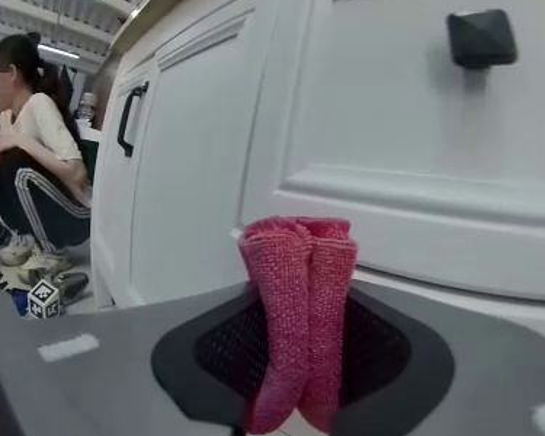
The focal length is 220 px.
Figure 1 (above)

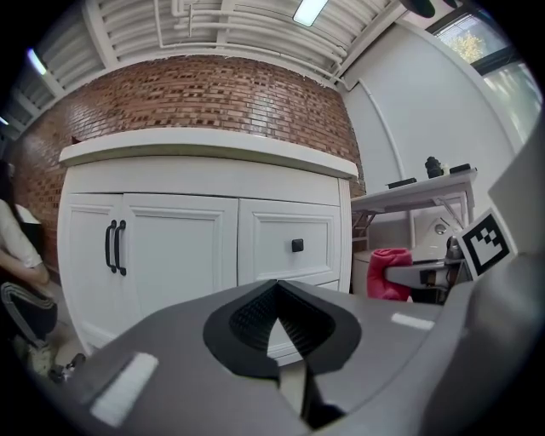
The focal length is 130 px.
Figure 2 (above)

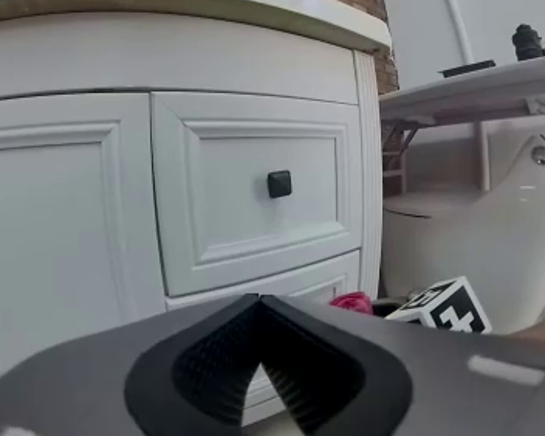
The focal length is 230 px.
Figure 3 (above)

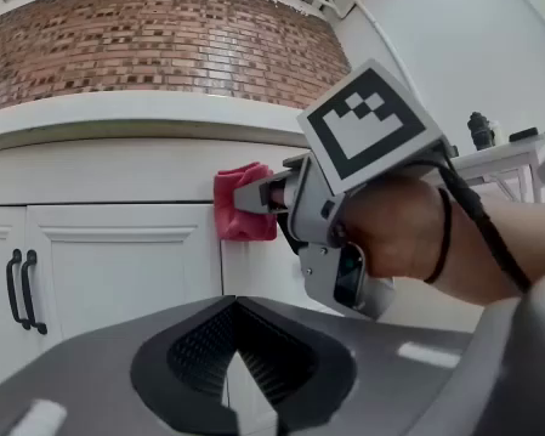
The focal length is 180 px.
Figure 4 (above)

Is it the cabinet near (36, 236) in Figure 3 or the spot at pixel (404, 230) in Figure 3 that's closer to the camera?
Of the cabinet near (36, 236) in Figure 3 and the spot at pixel (404, 230) in Figure 3, the shallower in depth is the cabinet near (36, 236) in Figure 3.

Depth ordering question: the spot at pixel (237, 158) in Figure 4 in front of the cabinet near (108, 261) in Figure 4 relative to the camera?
nope

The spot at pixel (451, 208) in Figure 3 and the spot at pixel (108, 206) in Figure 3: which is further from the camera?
In terms of distance to the camera, between the spot at pixel (451, 208) in Figure 3 and the spot at pixel (108, 206) in Figure 3 the larger belongs to the spot at pixel (451, 208) in Figure 3.

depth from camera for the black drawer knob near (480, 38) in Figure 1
The distance from the camera to the black drawer knob near (480, 38) in Figure 1 is 4.7 cm.

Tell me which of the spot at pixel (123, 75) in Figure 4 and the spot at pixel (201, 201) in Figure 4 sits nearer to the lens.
In the depth comparison of the spot at pixel (123, 75) in Figure 4 and the spot at pixel (201, 201) in Figure 4, the closer one is the spot at pixel (201, 201) in Figure 4.

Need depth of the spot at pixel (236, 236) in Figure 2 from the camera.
The camera's distance to the spot at pixel (236, 236) in Figure 2 comes out to 27.1 cm.

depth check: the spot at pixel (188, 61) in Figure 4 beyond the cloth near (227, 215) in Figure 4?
yep

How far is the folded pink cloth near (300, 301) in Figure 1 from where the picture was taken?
Looking through the camera, the folded pink cloth near (300, 301) in Figure 1 is about 8.5 cm away.

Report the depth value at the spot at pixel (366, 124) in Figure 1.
The camera's distance to the spot at pixel (366, 124) in Figure 1 comes out to 10.3 cm.

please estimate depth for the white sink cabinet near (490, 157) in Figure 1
The white sink cabinet near (490, 157) in Figure 1 has a depth from the camera of 6.7 cm.

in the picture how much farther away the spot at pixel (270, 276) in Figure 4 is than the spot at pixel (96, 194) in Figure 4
How much farther the spot at pixel (270, 276) in Figure 4 is than the spot at pixel (96, 194) in Figure 4 from the camera: 10.9 cm.

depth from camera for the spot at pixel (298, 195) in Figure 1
The depth of the spot at pixel (298, 195) in Figure 1 is 13.2 cm.

